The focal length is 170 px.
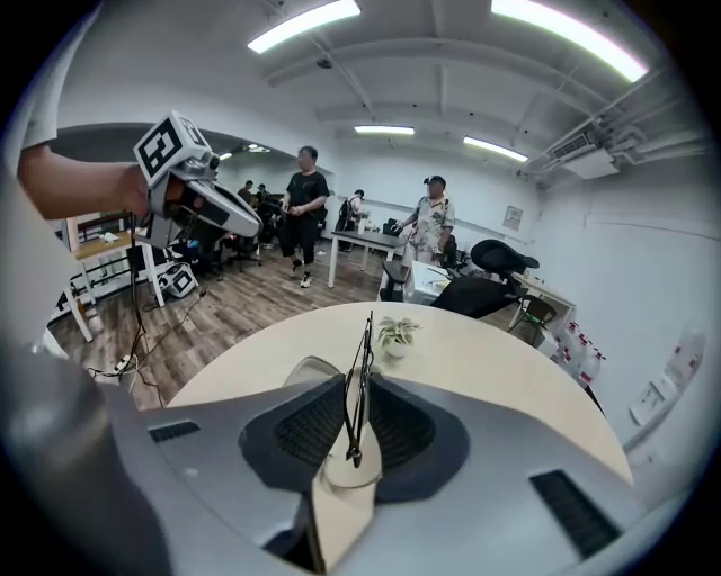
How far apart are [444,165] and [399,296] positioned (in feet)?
12.983

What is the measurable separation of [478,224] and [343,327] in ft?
14.857

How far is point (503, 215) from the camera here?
3.133 metres

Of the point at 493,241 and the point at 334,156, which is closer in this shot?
the point at 493,241

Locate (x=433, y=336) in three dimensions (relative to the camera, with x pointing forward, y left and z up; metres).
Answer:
(0.433, -0.200, -0.126)

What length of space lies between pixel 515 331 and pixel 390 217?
12.140 ft

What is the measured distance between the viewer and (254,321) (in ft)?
4.441

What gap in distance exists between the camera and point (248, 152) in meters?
4.049

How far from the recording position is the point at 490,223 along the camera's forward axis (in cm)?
332.7

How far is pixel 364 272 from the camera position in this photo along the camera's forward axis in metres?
2.989

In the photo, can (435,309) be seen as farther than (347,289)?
No

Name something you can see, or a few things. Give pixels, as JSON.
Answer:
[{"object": "glasses", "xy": [364, 349]}]

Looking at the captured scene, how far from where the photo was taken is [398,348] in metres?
0.335

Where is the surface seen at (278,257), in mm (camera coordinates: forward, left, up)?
(2980, 1513, 637)

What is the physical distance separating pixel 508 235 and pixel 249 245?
534.6 cm

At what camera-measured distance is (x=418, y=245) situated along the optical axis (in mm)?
2021

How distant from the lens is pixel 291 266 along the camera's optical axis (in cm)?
269.2
